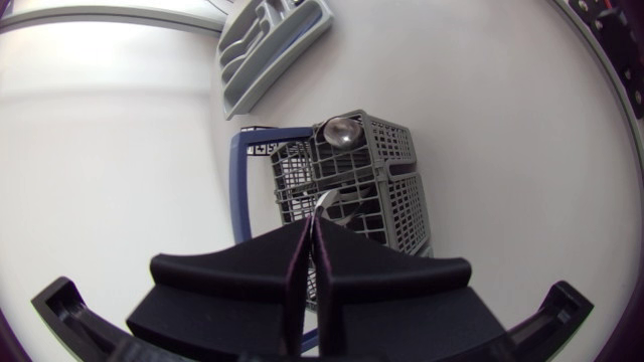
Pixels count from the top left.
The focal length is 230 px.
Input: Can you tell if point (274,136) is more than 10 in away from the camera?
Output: no
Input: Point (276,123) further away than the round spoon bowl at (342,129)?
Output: yes
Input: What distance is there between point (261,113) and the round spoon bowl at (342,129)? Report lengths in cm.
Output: Straight line: 37.9 cm.
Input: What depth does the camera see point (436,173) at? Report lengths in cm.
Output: I'd estimate 25.7 cm.
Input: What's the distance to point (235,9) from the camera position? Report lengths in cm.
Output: Approximately 65.8 cm.
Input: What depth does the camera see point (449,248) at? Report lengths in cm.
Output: That's 24.2 cm.
